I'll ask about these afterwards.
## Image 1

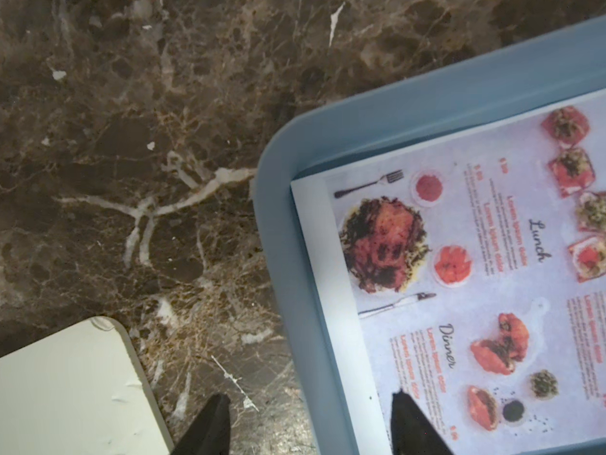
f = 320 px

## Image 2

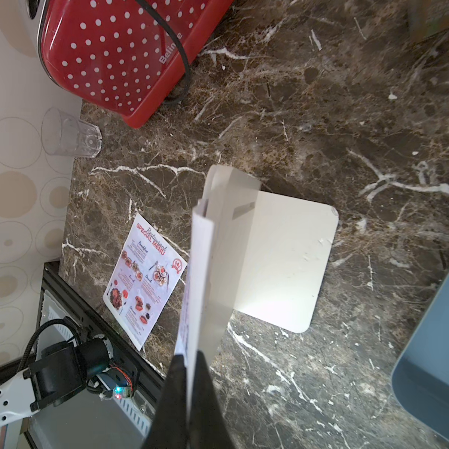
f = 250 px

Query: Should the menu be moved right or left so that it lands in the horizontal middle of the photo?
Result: right
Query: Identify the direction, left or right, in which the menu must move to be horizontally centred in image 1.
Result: left
